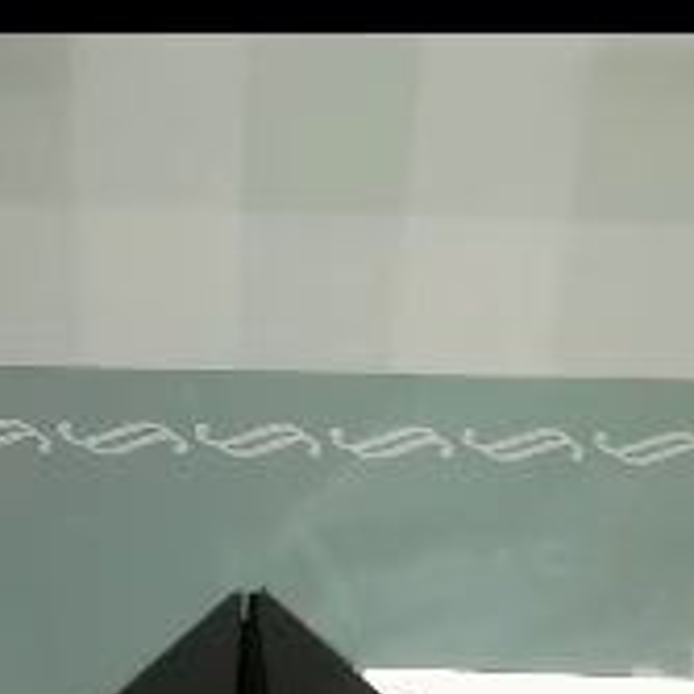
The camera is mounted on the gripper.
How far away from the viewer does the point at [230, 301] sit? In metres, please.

Somewhere near 0.249 m.

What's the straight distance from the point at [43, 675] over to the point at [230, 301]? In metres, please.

Roughly 0.125 m.

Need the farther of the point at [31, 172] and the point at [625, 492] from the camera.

It would be the point at [625, 492].

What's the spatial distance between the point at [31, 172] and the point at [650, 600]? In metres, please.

Roughly 0.214 m.

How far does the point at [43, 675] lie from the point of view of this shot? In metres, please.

About 0.268 m from the camera.

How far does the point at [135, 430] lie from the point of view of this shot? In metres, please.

The point at [135, 430] sits about 0.253 m away.

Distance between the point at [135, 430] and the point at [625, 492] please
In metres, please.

Approximately 0.140 m.

